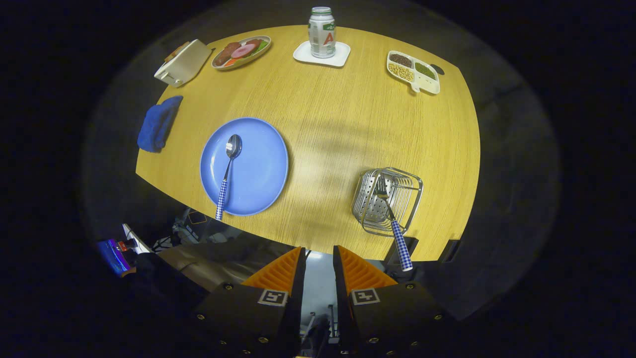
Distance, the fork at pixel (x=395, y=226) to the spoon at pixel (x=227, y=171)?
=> 0.324 m
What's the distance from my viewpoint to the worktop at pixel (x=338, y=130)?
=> 0.304 m
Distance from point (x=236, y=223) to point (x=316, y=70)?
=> 0.450 m
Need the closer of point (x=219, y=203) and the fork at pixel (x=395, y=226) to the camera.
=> The fork at pixel (x=395, y=226)
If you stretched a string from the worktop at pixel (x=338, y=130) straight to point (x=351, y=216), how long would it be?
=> 0.196 m
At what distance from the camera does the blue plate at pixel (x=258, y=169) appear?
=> 0.306 m
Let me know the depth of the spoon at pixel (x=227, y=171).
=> 0.294 m
